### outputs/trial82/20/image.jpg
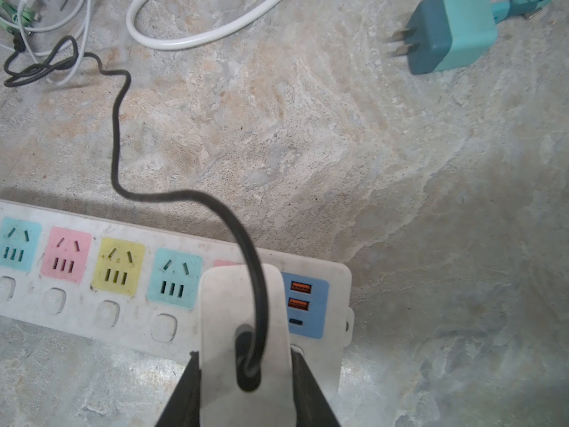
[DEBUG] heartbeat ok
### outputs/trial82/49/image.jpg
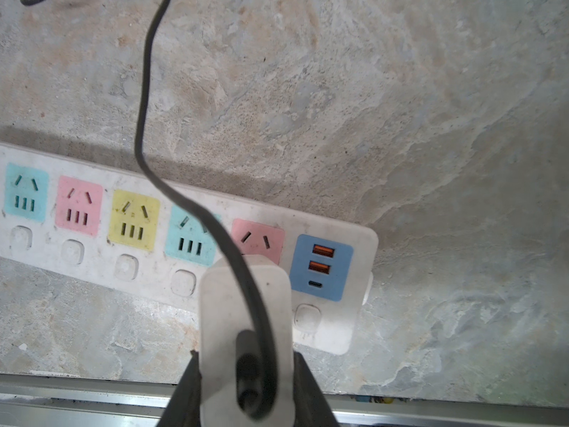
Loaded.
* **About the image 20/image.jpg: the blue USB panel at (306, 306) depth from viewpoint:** 0.152 m
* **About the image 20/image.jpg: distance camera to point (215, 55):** 0.219 m
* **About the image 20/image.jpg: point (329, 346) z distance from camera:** 0.148 m
